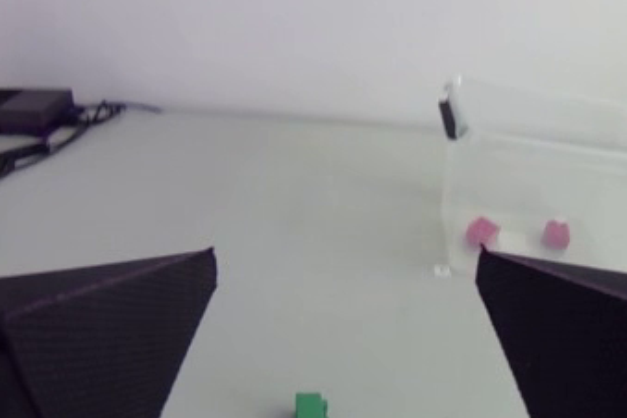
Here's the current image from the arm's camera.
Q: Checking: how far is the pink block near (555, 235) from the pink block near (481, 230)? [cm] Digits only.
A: 8.9
